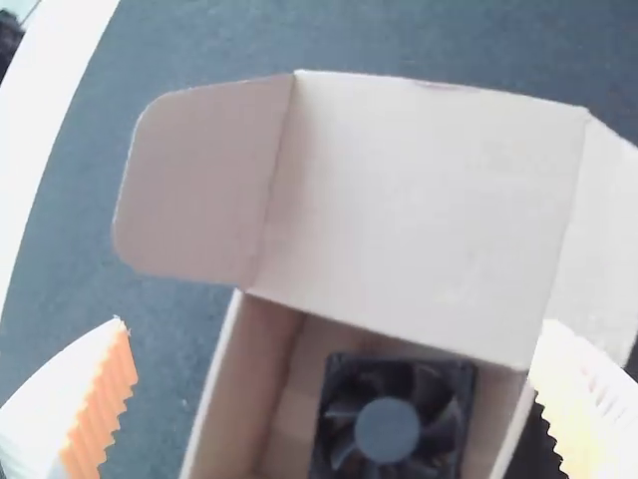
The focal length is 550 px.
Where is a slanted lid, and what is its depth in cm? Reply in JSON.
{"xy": [393, 207], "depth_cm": 27.3}
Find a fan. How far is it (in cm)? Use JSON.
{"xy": [393, 414], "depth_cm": 33.3}
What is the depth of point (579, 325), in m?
0.233
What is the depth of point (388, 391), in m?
0.339
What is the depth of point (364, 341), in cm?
36.4
